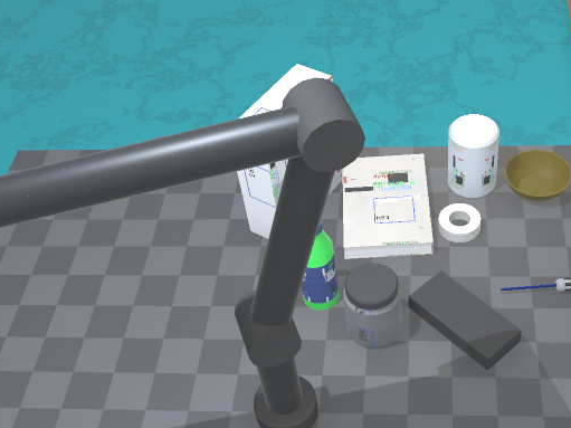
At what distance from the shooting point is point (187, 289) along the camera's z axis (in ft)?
4.154

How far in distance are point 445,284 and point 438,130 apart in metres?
1.667

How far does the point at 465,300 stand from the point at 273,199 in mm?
300

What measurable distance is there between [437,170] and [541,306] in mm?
303

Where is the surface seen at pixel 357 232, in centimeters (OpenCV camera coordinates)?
(10.3, 2.7, 126.7)

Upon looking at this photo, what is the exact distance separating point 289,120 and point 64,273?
0.655m

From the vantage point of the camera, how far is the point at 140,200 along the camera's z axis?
1.406 metres

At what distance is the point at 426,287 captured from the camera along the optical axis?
1.180 metres

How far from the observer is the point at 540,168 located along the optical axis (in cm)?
133.2

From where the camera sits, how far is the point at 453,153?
4.186 ft

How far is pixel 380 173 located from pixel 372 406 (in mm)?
396

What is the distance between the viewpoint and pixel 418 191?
1309 mm

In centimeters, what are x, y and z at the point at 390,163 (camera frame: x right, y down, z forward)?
(16.3, -7.8, 135.8)

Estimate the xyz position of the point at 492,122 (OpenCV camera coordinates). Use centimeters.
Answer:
(30.3, -13.5, 127.0)

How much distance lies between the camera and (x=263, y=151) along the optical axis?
30.73 inches

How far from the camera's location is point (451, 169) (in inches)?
51.23

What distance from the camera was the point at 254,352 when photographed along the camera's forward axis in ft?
3.095
